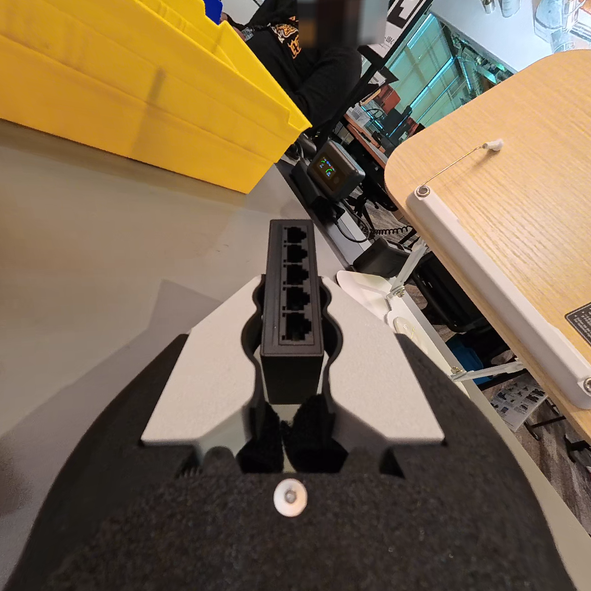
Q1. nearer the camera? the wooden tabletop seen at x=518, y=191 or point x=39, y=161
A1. point x=39, y=161

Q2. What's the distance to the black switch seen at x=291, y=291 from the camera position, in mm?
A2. 122 mm

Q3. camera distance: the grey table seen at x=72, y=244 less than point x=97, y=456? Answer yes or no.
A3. no

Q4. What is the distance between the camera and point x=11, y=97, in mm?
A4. 173 mm

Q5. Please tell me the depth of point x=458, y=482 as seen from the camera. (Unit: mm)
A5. 53 mm

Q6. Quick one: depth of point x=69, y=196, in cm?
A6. 17.8 cm

